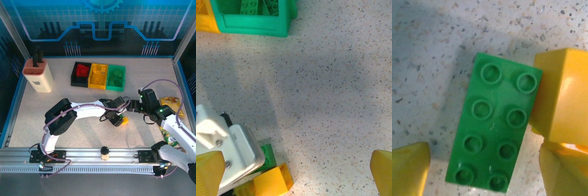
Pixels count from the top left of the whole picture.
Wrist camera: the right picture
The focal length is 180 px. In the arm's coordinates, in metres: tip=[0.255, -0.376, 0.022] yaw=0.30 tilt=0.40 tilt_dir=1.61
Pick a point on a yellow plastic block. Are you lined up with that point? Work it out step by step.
Yellow plastic block: pixel (578, 97)
Where the gripper would land: (483, 152)
Offset right in the image ≈ 0.037 m
Offset up in the image ≈ 0.032 m
Image right, in the arm's axes = (cos(yaw), sin(yaw)) = (cos(0.30), sin(0.30)) = (0.955, 0.296)
Image up, in the arm's axes = (-sin(yaw), cos(yaw)) = (-0.296, 0.955)
Move = offset right × image right + offset up × image up = 0.037 × (0.955, 0.296) + 0.032 × (-0.296, 0.955) = (0.026, 0.042) m
Target = tip + move = (0.255, -0.376) + (0.026, 0.042) = (0.281, -0.334) m
Length of the move = √(0.026² + 0.042²) = 0.049 m
Lined up (within 0.02 m)? 0.049 ≥ 0.02, so no
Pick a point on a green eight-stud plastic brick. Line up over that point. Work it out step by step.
Green eight-stud plastic brick: pixel (494, 122)
Where the gripper would land: (483, 152)
Offset right in the image ≈ 0.003 m
Offset up in the image ≈ 0.020 m
Image right, in the arm's axes = (cos(yaw), sin(yaw)) = (cos(0.30), sin(0.30)) = (0.955, 0.296)
Image up, in the arm's axes = (-sin(yaw), cos(yaw)) = (-0.296, 0.955)
Move = offset right × image right + offset up × image up = 0.003 × (0.955, 0.296) + 0.020 × (-0.296, 0.955) = (-0.003, 0.020) m
Target = tip + move = (0.255, -0.376) + (-0.003, 0.020) = (0.252, -0.356) m
Length of the move = √((-0.003)² + 0.020²) = 0.02022 m
Lined up to begin with (within 0.02 m)? 0.02022 ≥ 0.02, so no
